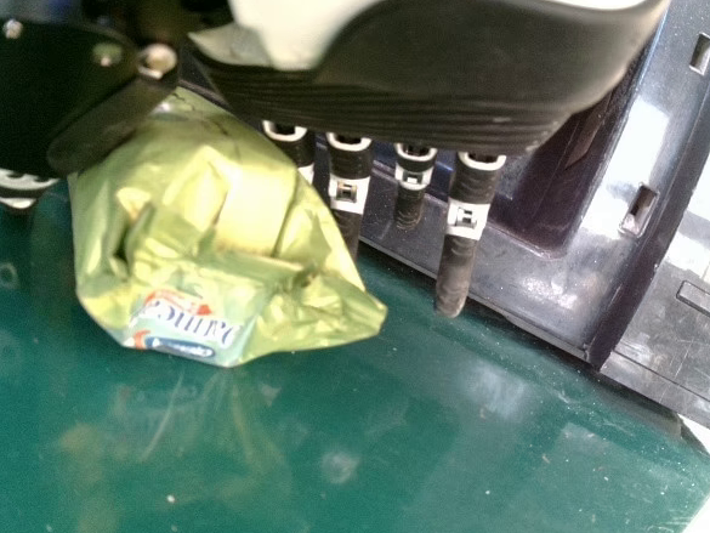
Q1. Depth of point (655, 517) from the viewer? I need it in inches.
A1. 4.0 in.

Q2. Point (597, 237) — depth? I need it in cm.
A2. 20.1 cm.

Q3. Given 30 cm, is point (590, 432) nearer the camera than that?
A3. Yes.

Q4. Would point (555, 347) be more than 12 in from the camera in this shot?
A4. No.

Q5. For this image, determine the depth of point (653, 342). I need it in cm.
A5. 17.1 cm.

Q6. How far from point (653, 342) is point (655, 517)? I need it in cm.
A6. 9.2 cm.

